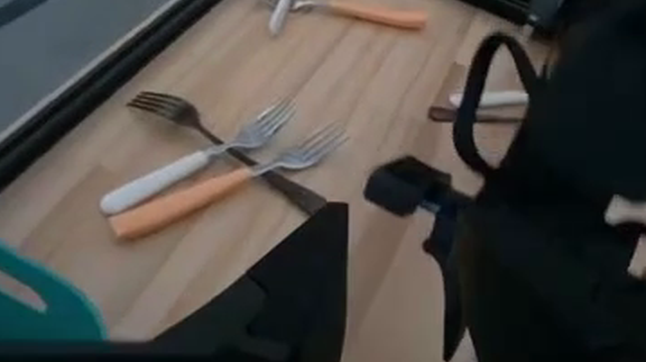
distance from camera to the surface at (x=596, y=224) in millimetres?
250 mm.
From this vantage point, how far off is the surface at (x=163, y=85) in millimetres?
527 mm.
does the surface at (x=183, y=112) sit closer to the lens than the surface at (x=22, y=15) does
(Y/N)
Y.
Which one is farther, camera-wise: the surface at (x=477, y=263) or the surface at (x=558, y=114)?
The surface at (x=558, y=114).
Find the distance between the surface at (x=331, y=269) and the camera. Measure in millimetres.
81 mm.
what's the real distance the surface at (x=331, y=269) to the surface at (x=183, y=112)
Measure in millimetres.
435 mm.
